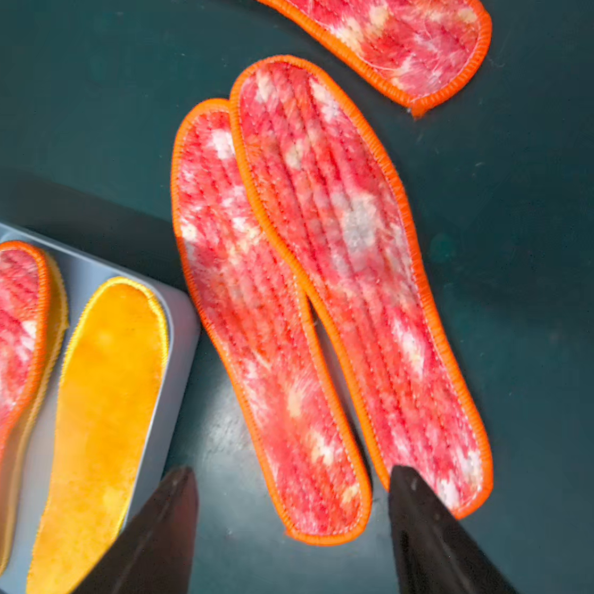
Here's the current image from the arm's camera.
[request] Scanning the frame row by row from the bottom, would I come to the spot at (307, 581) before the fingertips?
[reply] Yes.
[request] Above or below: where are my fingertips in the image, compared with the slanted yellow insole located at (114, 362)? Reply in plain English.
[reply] The fingertips appear below the slanted yellow insole located at (114, 362) in the image.
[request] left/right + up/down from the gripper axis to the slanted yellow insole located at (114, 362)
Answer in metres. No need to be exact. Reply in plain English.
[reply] The in-plane displacement from the gripper axis to the slanted yellow insole located at (114, 362) amounts to 0.11 metres to the left and 0.05 metres down.
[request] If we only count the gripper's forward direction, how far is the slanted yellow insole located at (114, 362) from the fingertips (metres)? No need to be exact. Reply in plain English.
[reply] The axial distance from the jaws to the slanted yellow insole located at (114, 362) is 0.12 metres.
